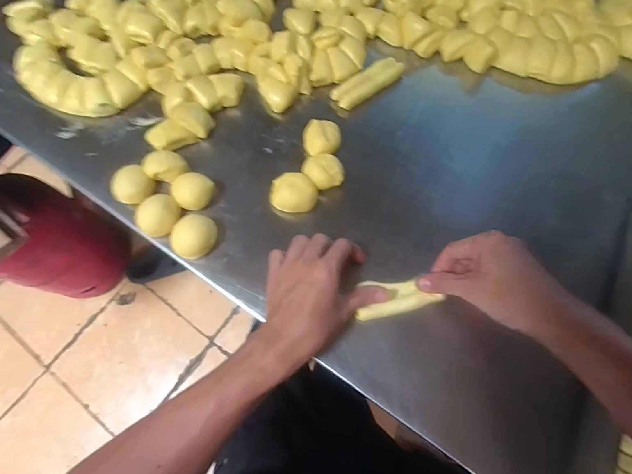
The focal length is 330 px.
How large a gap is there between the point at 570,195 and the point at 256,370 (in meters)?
0.396

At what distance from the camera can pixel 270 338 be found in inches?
10.99

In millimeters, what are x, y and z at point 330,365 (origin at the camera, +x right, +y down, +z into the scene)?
(15, 125, 318)

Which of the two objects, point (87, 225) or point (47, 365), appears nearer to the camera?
point (87, 225)

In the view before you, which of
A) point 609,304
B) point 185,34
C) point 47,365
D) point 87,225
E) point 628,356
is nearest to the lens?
point 628,356

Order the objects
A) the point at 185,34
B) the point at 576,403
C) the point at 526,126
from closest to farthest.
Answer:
1. the point at 576,403
2. the point at 526,126
3. the point at 185,34

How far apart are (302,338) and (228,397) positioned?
0.072 meters

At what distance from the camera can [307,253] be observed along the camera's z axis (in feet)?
1.052

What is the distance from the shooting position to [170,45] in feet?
1.491

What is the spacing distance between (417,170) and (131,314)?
121.0 centimetres

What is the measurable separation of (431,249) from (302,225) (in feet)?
0.483

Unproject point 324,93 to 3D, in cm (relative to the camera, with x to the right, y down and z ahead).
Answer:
(1.2, -20.0, 45.4)

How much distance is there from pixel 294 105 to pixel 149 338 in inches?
42.68

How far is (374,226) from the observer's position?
0.378 meters

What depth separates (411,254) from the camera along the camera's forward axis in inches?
14.23

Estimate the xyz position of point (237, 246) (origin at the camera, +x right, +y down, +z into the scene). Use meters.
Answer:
(-0.088, 0.010, 0.369)

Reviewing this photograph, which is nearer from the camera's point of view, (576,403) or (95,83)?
(576,403)

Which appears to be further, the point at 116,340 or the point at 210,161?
the point at 116,340

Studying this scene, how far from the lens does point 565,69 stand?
0.422 metres

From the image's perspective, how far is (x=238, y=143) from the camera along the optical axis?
420 mm

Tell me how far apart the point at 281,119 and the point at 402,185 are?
181mm

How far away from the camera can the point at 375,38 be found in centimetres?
47.5

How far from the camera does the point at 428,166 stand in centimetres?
40.0
